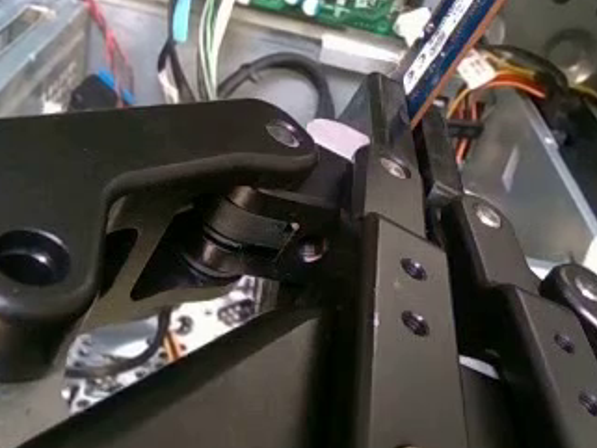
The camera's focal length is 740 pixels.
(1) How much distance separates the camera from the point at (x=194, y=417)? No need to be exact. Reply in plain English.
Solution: From where the picture was taken, the point at (x=194, y=417) is about 3 in away.
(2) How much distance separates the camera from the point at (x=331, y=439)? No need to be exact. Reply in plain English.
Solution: From where the picture was taken, the point at (x=331, y=439) is about 3 in away.
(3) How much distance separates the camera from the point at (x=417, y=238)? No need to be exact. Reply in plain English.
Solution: From where the picture was taken, the point at (x=417, y=238) is about 4 in away.
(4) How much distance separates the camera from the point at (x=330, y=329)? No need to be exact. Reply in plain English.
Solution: From where the picture was taken, the point at (x=330, y=329) is about 3 in away.
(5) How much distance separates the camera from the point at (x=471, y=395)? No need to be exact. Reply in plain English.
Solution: From where the picture was taken, the point at (x=471, y=395) is about 3 in away.
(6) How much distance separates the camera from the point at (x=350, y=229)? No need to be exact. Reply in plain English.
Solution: From where the picture was taken, the point at (x=350, y=229) is about 4 in away.
